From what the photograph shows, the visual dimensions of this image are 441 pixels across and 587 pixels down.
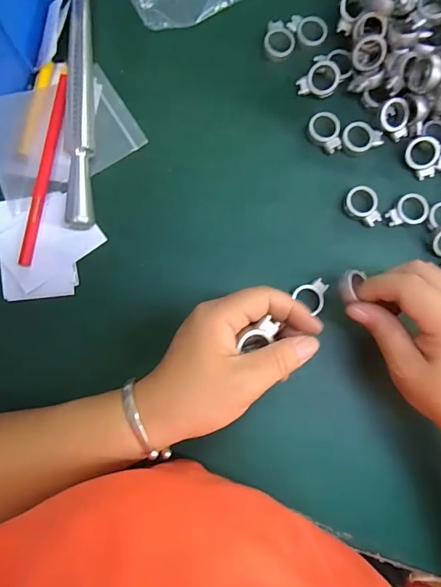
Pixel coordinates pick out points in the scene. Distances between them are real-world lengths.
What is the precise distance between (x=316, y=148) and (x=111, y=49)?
0.190m

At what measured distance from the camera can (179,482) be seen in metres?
0.241

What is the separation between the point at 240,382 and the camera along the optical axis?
0.729 feet

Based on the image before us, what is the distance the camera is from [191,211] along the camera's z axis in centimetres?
33.1

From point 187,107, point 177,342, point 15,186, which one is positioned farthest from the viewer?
point 187,107

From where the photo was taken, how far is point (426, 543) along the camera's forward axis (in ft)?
1.004

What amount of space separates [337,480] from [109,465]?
0.618ft

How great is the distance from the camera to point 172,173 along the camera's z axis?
0.331 metres

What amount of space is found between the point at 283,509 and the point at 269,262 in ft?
0.610

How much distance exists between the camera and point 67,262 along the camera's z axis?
1.037ft

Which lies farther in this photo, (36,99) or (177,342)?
(36,99)

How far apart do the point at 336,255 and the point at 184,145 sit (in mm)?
157

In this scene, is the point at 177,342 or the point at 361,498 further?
the point at 361,498

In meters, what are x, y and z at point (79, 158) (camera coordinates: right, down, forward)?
(-0.110, -0.106, 0.312)

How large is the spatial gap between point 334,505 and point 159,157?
312 millimetres

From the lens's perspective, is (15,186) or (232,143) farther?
(232,143)

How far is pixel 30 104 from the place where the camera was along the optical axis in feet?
1.030

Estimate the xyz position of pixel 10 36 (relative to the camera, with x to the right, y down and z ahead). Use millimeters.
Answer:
(-151, -185, 288)

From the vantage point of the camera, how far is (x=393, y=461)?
1.049 ft

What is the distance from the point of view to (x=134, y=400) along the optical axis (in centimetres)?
23.2

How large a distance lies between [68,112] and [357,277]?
10.06 inches

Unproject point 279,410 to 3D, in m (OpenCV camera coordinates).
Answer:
(0.047, 0.093, 0.319)

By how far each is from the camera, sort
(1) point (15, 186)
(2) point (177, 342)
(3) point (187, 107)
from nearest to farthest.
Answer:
(2) point (177, 342), (1) point (15, 186), (3) point (187, 107)
